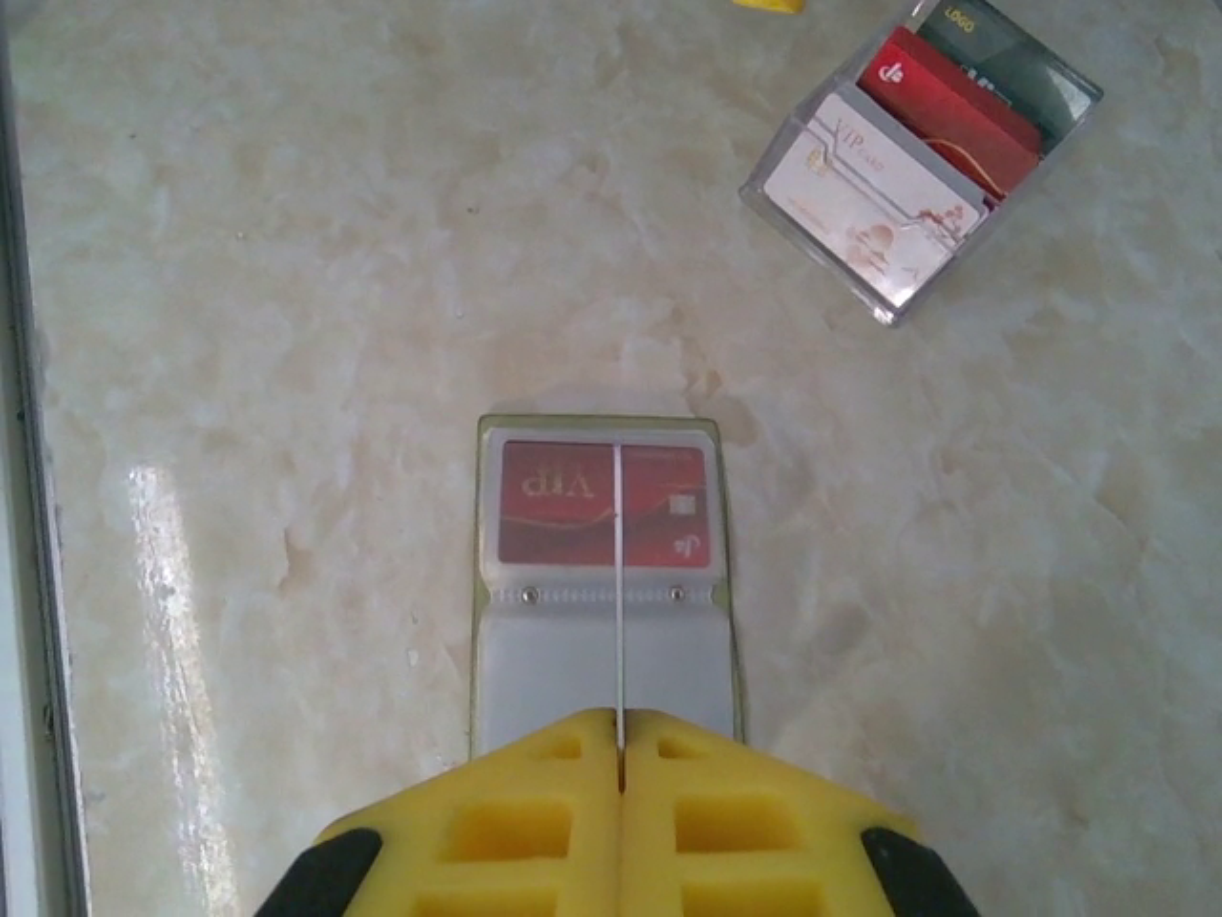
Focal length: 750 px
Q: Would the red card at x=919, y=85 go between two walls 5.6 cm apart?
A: Yes.
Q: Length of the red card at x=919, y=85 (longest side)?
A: Looks like 8.9 cm.
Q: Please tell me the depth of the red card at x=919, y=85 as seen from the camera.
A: Roughly 34.3 cm.
